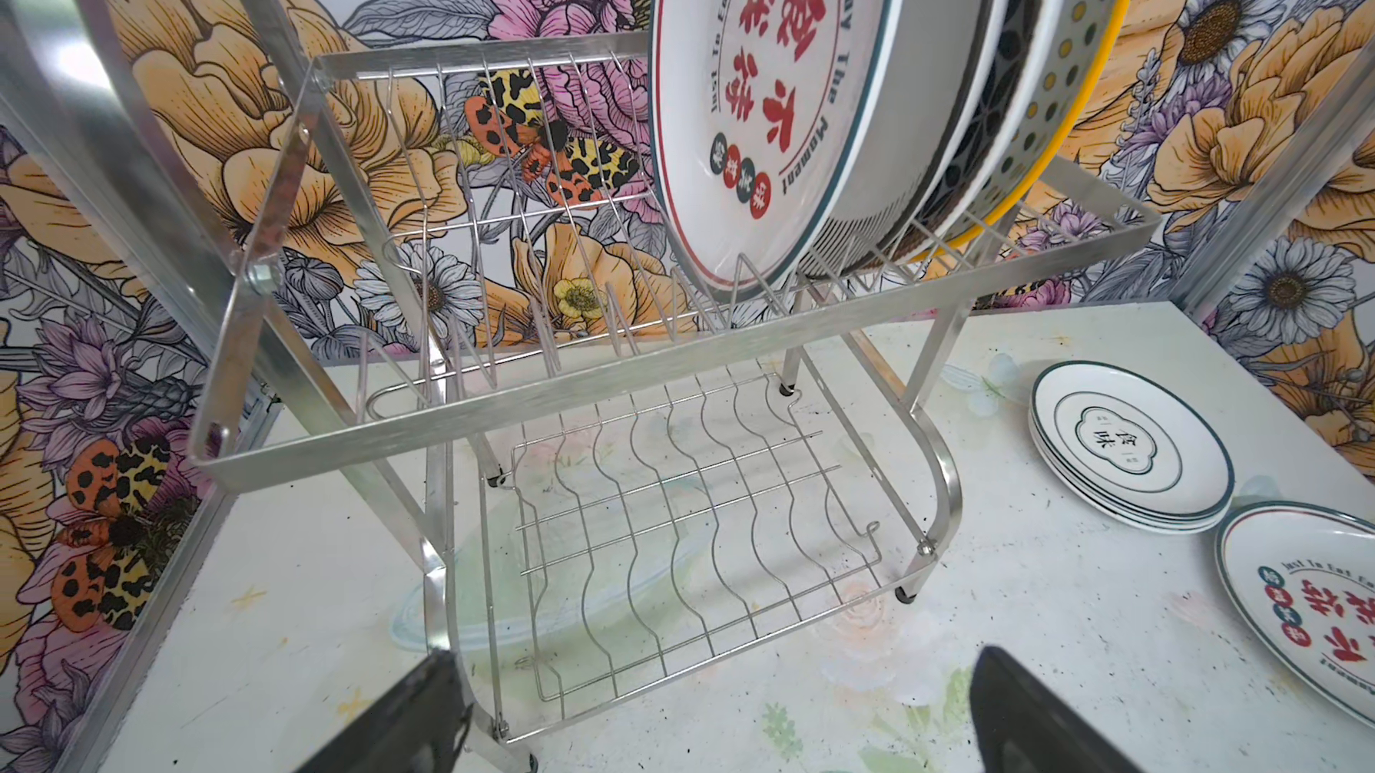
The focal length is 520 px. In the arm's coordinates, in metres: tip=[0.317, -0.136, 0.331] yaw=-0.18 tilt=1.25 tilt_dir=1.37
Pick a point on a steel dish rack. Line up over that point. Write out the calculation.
Steel dish rack: pixel (668, 530)
Where the gripper would land: below the picture
Gap right in the picture ~ -0.026 m
Gap up in the picture ~ 0.214 m
Picture right, in the arm's axes = (cos(yaw), sin(yaw)) = (cos(-0.18), sin(-0.18)) = (0.984, -0.179)
Picture up, in the arm's axes = (-sin(yaw), cos(yaw)) = (0.179, 0.984)
Move = gap right * picture right + gap up * picture up = -0.026 * (0.984, -0.179) + 0.214 * (0.179, 0.984) = (0.013, 0.215) m
Goal = tip + move = (0.317, -0.136) + (0.013, 0.215) = (0.330, 0.079) m
Length of the move = sqrt(0.013**2 + 0.215**2) = 0.215 m
Already lined up (within 0.02 m)? 0.215 >= 0.02, so no
